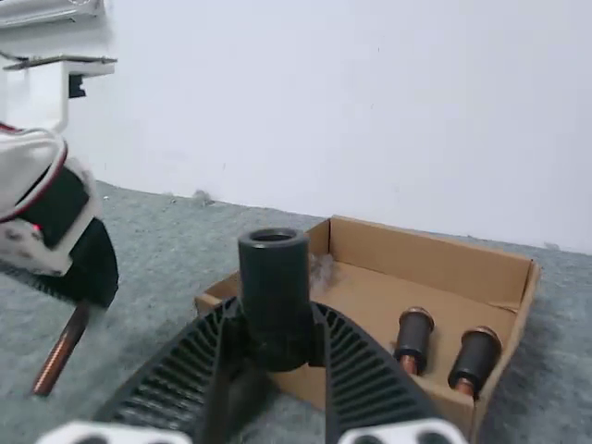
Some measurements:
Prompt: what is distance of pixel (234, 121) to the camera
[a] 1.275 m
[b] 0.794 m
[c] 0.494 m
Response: [c] 0.494 m

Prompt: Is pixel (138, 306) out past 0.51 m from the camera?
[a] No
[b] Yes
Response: [a] No

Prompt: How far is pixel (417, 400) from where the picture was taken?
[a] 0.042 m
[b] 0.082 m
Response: [b] 0.082 m

